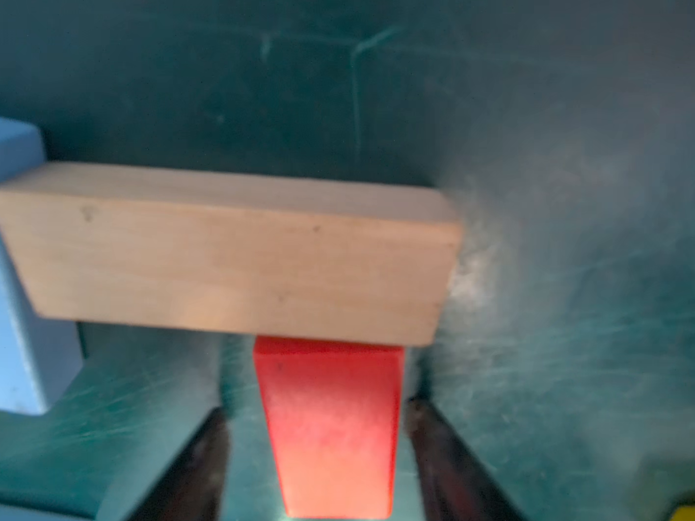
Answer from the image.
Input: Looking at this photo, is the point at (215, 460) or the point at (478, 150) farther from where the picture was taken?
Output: the point at (215, 460)
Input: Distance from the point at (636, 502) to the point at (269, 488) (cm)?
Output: 12.3 cm
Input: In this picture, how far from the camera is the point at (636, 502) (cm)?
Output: 12.3 cm
